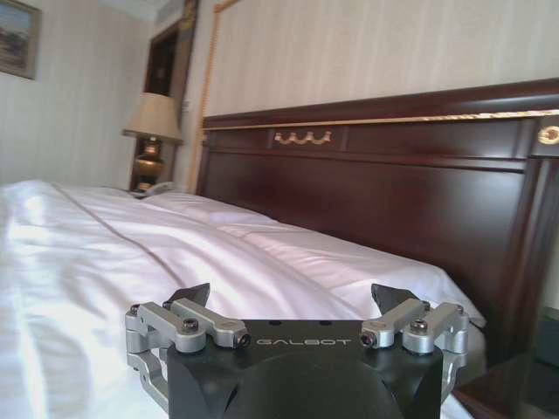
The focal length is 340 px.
1. Can you tell how far the bed at (105, 252) is from the camera?
About 0.56 m.
2. Say the depth of the headboard at (394, 191).
About 1.12 m.
3. what's the real distance the headboard at (394, 191) to the bed at (105, 252)
About 0.88 m.
4. For the spot at pixel (206, 25) and the spot at pixel (138, 51), whose distance to the camera is larger?
The spot at pixel (138, 51).
5. is the spot at pixel (455, 135) nearer to camera compared to the spot at pixel (116, 145)
Yes or no?
Yes.
